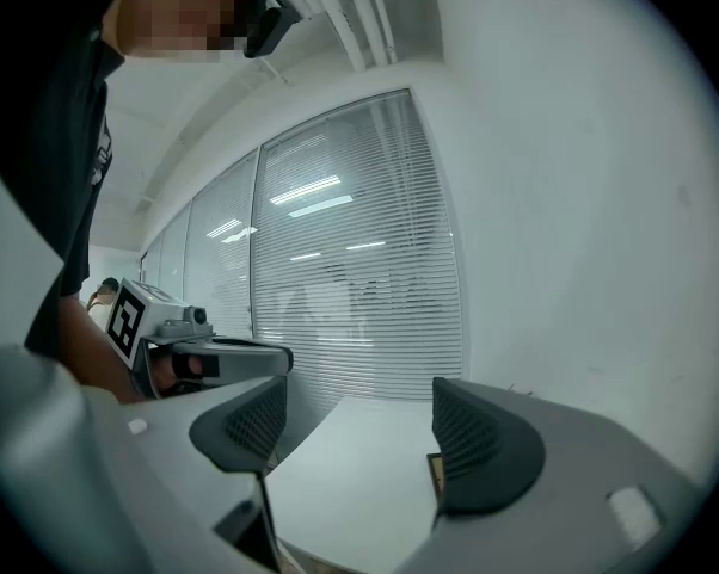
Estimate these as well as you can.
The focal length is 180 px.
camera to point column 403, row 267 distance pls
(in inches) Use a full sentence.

From the lens, point column 403, row 267 is about 30.6 inches away.

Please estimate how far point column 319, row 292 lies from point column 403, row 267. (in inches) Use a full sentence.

Point column 319, row 292 and point column 403, row 267 sit about 16.9 inches from each other.

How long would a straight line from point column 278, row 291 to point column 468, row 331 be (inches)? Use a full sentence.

Going straight from point column 278, row 291 to point column 468, row 331 covers 38.7 inches.

